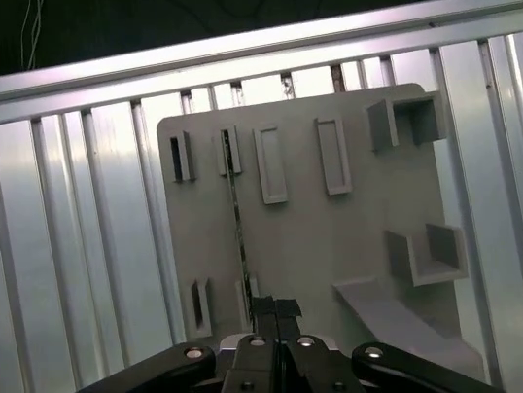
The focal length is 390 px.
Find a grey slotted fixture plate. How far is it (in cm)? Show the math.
Pixel: (337, 176)
Edge pixels: (174, 252), (442, 215)
Size in pixels = sqrt((442 - 174)**2 + (252 - 215)**2) = 271 px
Actual size ~ 20.5 cm
Depth = focal length * actual size / size in pixels = 390 * 20.5 / 271 = 29.5 cm
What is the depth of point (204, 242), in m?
0.291
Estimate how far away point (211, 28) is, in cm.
113.9
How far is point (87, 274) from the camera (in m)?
0.298
